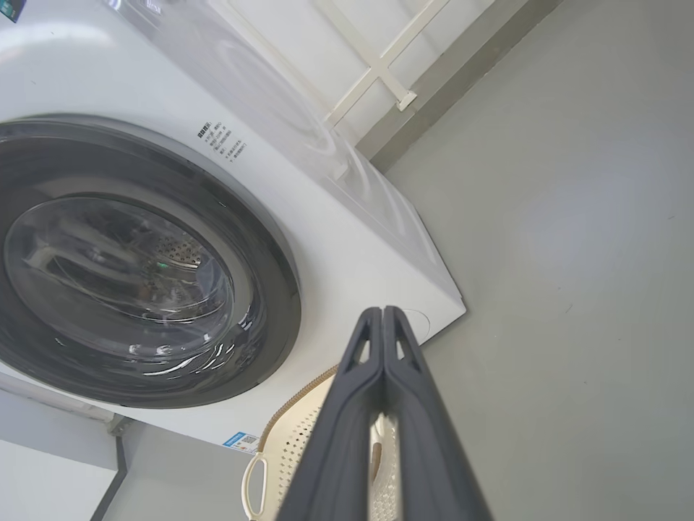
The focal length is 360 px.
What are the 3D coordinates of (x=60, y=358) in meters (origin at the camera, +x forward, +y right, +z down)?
(0.548, -0.431, 0.148)

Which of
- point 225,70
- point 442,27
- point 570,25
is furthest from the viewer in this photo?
point 442,27

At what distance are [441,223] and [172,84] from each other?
599 millimetres

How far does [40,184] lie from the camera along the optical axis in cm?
38.6

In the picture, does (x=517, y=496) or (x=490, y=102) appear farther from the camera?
(x=490, y=102)

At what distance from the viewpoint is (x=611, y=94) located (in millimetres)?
617

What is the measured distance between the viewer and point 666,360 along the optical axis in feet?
1.17

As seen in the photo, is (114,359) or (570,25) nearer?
(114,359)

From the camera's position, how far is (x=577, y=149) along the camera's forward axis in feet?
2.00

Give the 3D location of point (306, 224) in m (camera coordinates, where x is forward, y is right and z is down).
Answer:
(0.457, -0.051, -0.045)

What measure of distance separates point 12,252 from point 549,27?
125.3 centimetres

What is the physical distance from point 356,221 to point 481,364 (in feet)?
0.97

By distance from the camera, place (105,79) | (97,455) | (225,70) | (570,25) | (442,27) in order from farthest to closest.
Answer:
(97,455) > (442,27) > (570,25) > (225,70) > (105,79)

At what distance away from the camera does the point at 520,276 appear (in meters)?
0.56

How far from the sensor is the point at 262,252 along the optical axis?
42.9 centimetres

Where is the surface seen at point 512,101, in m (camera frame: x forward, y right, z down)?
(0.858, 0.418, -0.400)

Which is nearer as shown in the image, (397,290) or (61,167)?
(61,167)

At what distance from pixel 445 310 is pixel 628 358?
0.25m

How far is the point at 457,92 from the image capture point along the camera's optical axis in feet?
3.51

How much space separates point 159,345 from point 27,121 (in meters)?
0.37

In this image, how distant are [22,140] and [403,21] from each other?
1032mm

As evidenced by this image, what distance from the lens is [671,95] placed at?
51.6 centimetres

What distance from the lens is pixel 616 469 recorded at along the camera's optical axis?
340 mm
